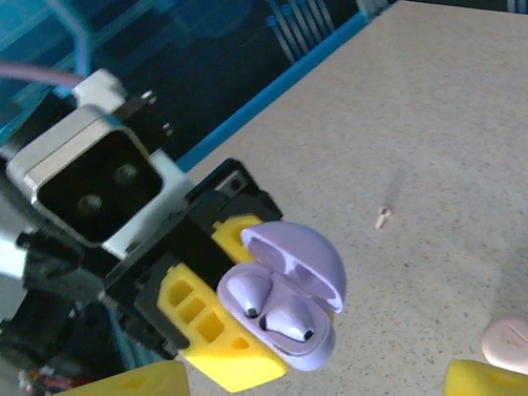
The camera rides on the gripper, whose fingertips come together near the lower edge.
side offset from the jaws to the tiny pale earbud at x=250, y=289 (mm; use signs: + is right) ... -22
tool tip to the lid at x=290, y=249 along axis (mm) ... 54
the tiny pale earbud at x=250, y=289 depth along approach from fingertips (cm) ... 5.3
